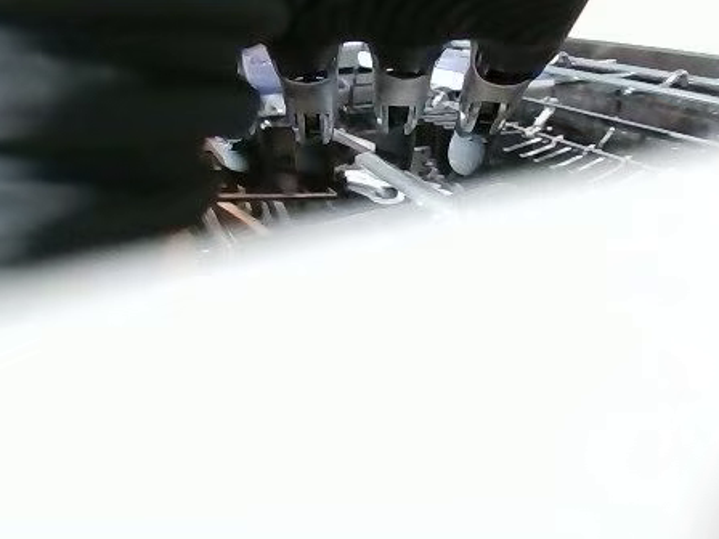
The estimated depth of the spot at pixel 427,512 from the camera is 114 mm.
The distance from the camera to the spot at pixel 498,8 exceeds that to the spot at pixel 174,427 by 56 mm.
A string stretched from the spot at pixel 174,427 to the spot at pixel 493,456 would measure 77 mm.
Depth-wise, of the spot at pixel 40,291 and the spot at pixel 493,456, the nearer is the spot at pixel 40,291.
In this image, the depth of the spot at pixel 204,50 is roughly 72 mm.
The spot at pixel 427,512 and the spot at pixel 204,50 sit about 103 mm from each other.
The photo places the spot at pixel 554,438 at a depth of 125 mm.
